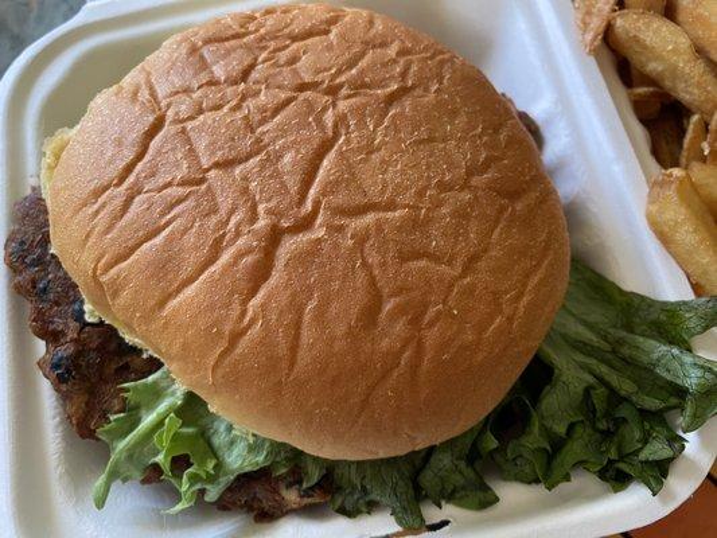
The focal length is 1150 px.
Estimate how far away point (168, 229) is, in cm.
24.7
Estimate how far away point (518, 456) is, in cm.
27.5
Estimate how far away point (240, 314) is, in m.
0.242
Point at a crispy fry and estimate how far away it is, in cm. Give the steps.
Pixel: (685, 226)
Endpoints: (662, 172), (713, 293)
Span in the image = √((713 - 662)² + (293 - 172)²) = 131 px
Actual span ≈ 3.2 cm
Depth = focal length × actual span / span in the image = 1150 × 3.2 / 131 = 28.1 cm
